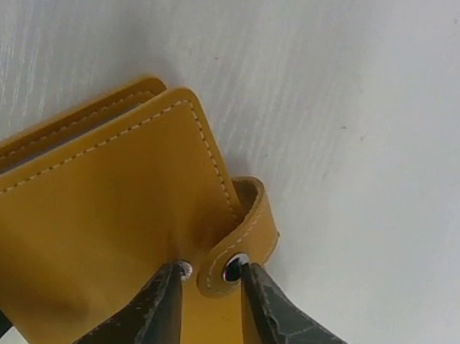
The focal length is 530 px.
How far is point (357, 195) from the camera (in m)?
0.192
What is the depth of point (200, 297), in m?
0.161
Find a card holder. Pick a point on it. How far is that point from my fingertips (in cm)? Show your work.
Where the fingertips would meet: pixel (209, 272), depth: about 15.0 cm
Card holder: pixel (101, 198), depth: about 13.6 cm
Forward = object depth - fingertip depth = 13.6 - 15.0 = -1.4 cm
Right of the fingertips: about -2.8 cm
Down from the fingertips: about -2.1 cm
Distance = sqrt(forward^2 + right^2 + down^2) = sqrt((-1.4)^2 + (-2.8)^2 + (-2.1)^2) = 3.8 cm
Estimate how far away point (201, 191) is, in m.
0.146
